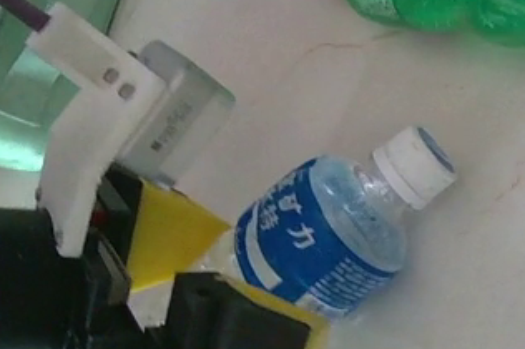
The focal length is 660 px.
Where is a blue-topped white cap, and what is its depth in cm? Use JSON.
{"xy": [411, 160], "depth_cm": 26.6}
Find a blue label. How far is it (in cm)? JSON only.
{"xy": [293, 255], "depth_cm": 25.7}
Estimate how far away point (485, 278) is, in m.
0.272
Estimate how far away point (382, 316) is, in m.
0.297
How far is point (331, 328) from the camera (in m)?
0.312
